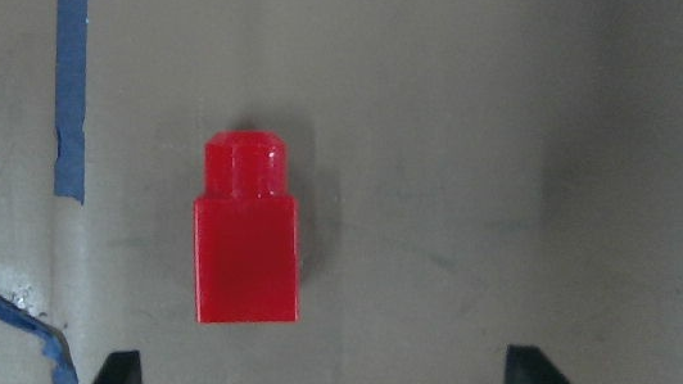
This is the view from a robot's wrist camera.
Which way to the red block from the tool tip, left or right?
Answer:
Left
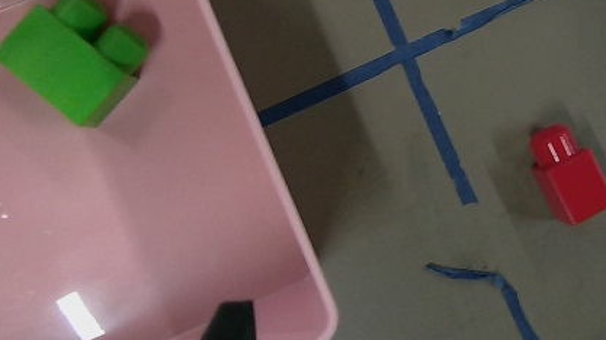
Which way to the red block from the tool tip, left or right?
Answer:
Right
